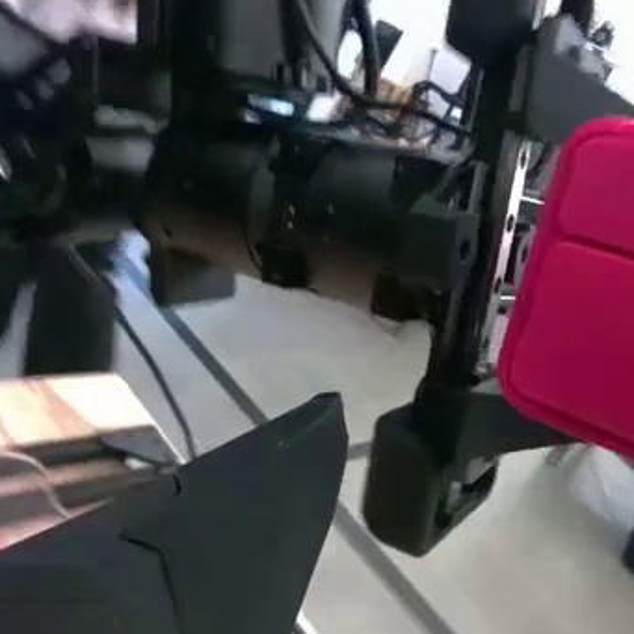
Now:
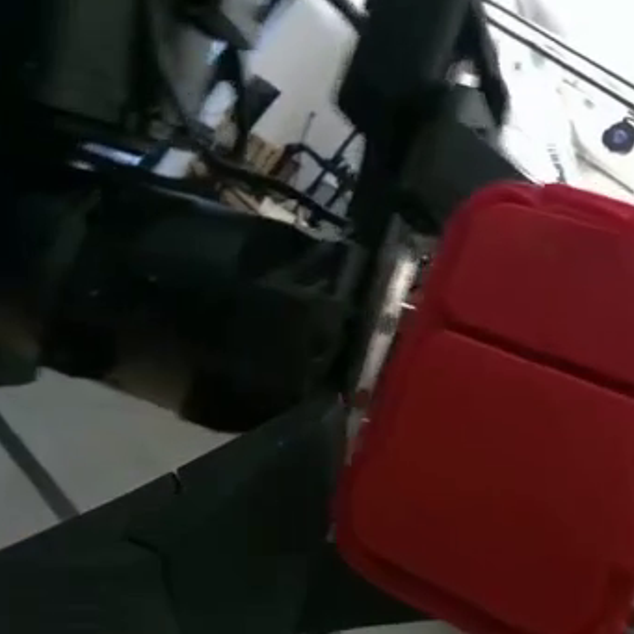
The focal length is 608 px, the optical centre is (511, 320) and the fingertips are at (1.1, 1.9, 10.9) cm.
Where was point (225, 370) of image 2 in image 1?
[397, 276]
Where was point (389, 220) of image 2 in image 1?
[502, 137]
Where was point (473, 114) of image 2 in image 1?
[565, 39]
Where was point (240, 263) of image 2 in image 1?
[394, 192]
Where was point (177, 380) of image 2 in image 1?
[363, 284]
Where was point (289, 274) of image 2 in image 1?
[431, 196]
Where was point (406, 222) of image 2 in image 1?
[516, 135]
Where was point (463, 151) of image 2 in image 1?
[555, 78]
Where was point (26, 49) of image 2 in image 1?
[206, 24]
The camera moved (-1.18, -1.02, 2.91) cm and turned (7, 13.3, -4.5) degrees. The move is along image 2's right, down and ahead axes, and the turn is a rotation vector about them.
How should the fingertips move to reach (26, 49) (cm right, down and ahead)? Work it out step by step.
Same point in image 1: (206, 24)
Lens distortion: small, but the shift is too small to rely on once the turn is undone
Depth ≈ 14.9 cm
Right of the camera ≈ -12.1 cm
Down from the camera ≈ -6.7 cm
Offset = (right, down, depth) - fingertips = (-12.1, -6.7, 14.9) - (1.1, 1.9, 10.9) = (-13.2, -8.6, 4.0) cm
If I closed now, would that point be between the fingertips? no
